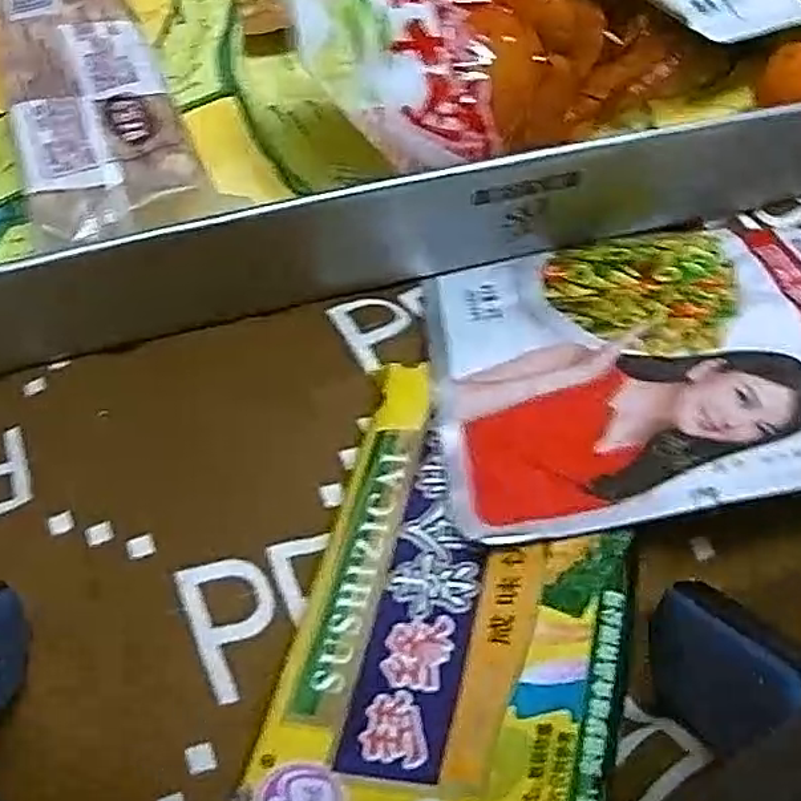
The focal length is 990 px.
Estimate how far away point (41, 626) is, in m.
0.154
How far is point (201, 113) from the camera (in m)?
0.258
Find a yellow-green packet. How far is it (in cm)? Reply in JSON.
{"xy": [441, 627], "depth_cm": 14.2}
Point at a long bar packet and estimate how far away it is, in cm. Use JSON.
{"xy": [81, 84], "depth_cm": 22.1}
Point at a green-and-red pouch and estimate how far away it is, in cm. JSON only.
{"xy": [412, 55], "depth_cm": 20.0}
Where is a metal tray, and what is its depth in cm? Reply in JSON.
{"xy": [401, 227], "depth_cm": 20.0}
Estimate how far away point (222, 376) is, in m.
0.200
